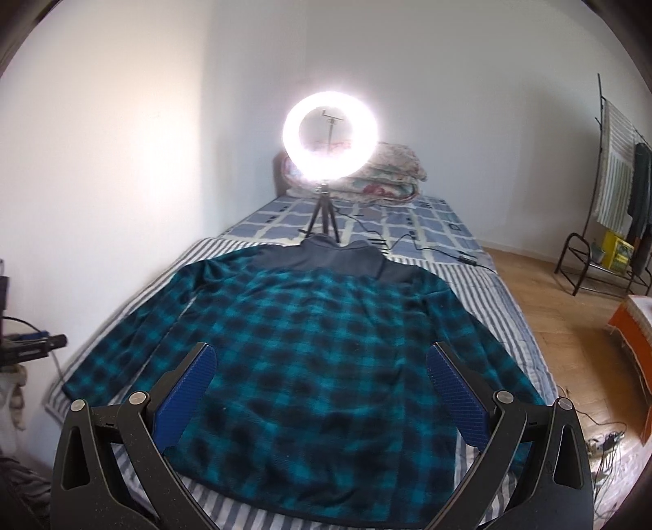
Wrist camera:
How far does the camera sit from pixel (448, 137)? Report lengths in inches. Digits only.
55.0
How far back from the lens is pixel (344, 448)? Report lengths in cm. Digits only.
26.7
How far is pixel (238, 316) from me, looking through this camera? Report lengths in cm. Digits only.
49.9
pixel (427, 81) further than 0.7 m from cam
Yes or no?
yes
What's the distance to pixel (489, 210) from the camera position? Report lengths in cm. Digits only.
152.9
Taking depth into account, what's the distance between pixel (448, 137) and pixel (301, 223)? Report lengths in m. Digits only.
1.263
